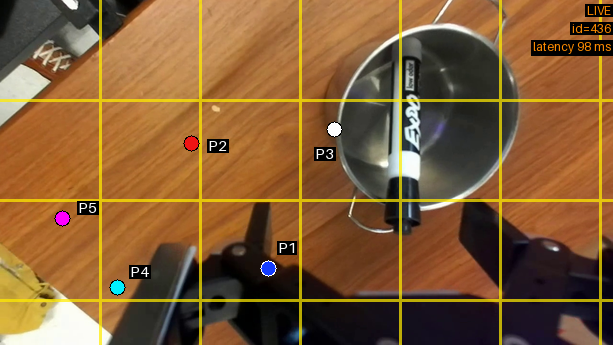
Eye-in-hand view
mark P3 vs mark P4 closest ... mark P3
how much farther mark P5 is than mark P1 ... 15.1 centimeters
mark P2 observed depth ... 24.3 centimeters
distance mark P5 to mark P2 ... 11.1 centimeters
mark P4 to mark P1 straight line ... 22.8 centimeters
